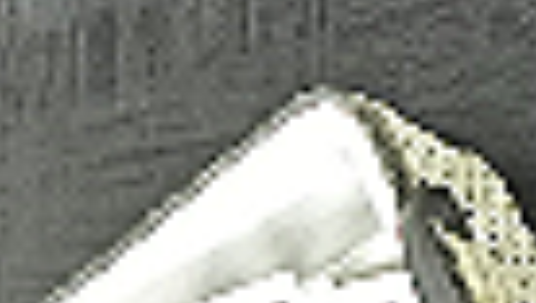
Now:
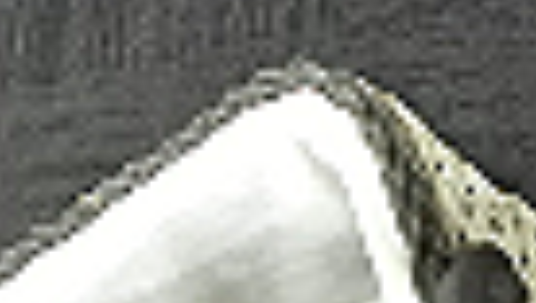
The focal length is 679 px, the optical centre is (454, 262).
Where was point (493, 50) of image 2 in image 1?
[448, 45]
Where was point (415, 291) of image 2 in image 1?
[396, 218]
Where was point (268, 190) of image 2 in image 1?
[306, 163]
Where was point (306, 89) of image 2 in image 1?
[326, 102]
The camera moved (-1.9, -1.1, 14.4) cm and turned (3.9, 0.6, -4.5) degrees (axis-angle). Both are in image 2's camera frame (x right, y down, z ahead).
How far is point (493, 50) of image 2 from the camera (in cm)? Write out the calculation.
Match in image 1: (448, 45)
Lens distortion: small
With the camera's turn undone = (448, 45) rotated by (-3.9, -0.6, 4.5) degrees = (456, 95)
Parallax in y = 95 - 50 = 45 px
Pixels from centre = 95 - 262 = -167 px
Depth = (focal length · move down - pixels from centre · move ahead) / parallax = (679 · (-1.1) - (-167) · 14.4) / 45 = (-746.9 - (-2404.8)) / 45 = 1657.9 / 45 = 36.8 cm
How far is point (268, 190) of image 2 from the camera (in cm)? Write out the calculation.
Match in image 1: (306, 163)
Lens distortion: small
With the camera's turn undone = (306, 163) rotated by (-3.9, -0.6, 4.5) degrees = (306, 198)
Parallax in x = 306 - 268 = 38 px
Pixels from centre = 306 - 454 = -148 px
Depth = (focal length · move right - pixels from centre · move ahead) / parallax = (679 · (-1.9) - (-148) · 14.4) / 38 = (-1290.1 - (-2131.2)) / 38 = 841.1 / 38 = 22.1 cm
